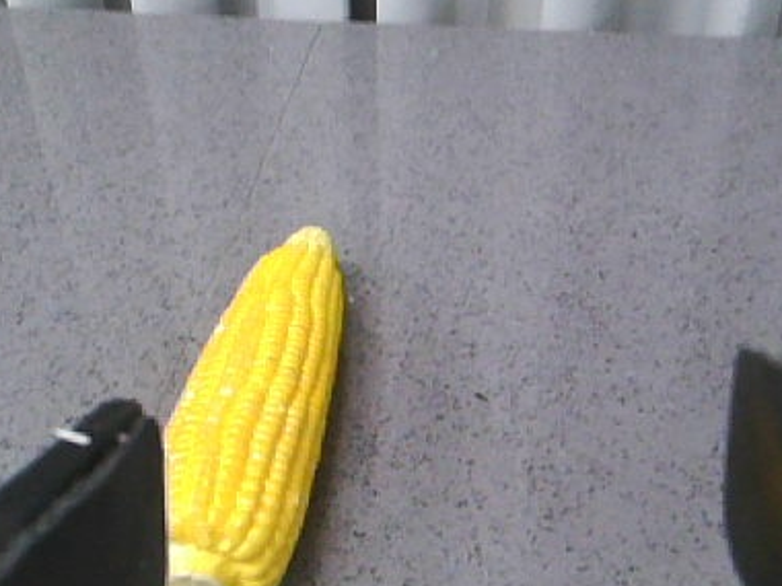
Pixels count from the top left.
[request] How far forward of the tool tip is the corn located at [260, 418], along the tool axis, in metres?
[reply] Approx. 0.183 m
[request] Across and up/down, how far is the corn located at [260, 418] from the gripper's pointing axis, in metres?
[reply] Left by 0.060 m and down by 0.114 m
